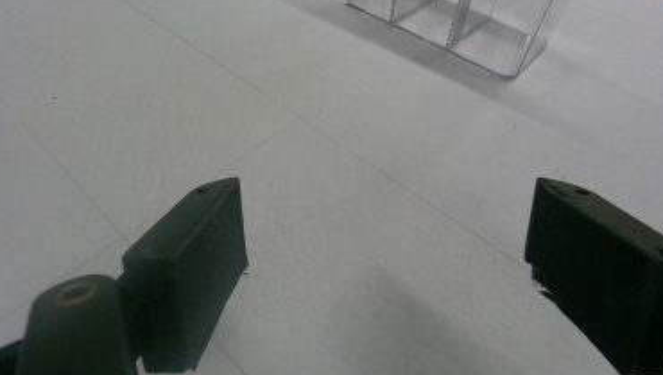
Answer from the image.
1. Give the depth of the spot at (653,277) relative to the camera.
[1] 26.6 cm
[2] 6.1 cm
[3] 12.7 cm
[2]
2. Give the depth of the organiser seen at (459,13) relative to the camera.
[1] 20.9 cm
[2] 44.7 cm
[1]
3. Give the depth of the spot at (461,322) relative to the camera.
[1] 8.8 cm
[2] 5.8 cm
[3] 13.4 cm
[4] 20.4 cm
[3]
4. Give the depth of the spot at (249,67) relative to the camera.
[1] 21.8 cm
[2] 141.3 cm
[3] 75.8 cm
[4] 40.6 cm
[1]
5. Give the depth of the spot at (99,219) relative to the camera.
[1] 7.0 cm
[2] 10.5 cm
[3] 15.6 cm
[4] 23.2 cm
[3]
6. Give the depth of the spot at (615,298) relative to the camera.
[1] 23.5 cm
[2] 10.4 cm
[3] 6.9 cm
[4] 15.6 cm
[3]
